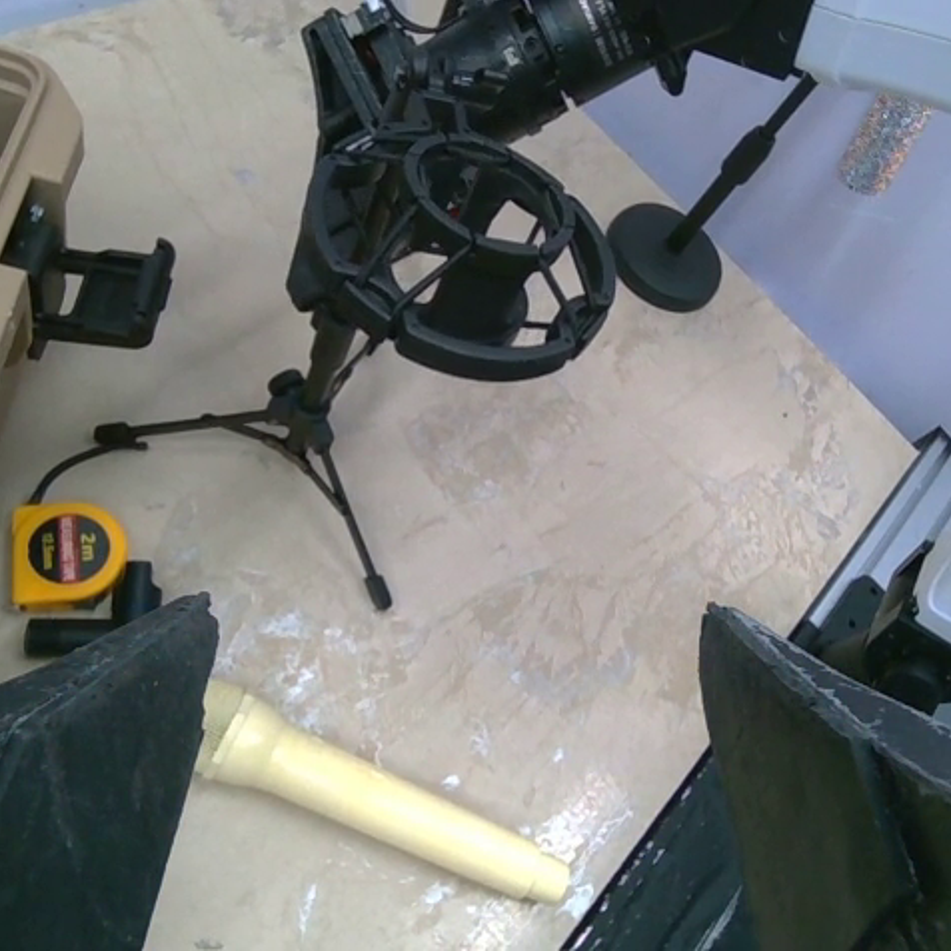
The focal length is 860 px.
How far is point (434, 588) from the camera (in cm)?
54.5
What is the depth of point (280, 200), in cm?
63.2
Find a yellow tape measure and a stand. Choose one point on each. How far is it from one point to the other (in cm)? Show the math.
Yellow tape measure: pixel (64, 536), depth ≈ 45.7 cm
Stand: pixel (658, 240), depth ≈ 74.3 cm
Difference in the image plane ≈ 43.8 cm
Depth difference = 74.3 - 45.7 = 28.6 cm
Distance = √(difference in the image plane² + depth difference²) = √(43.8² + 28.6²) = 52.3 cm
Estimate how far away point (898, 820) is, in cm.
7.7
